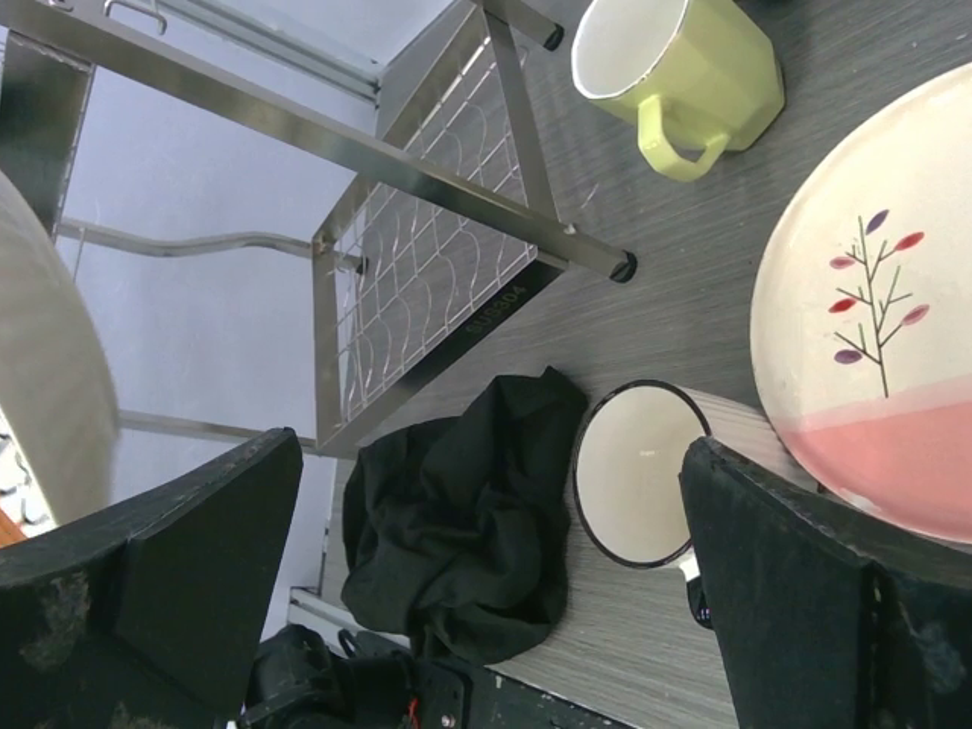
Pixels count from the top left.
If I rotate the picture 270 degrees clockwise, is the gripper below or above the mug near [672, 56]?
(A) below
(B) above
(A)
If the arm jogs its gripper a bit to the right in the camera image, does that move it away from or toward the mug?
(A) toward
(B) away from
(A)
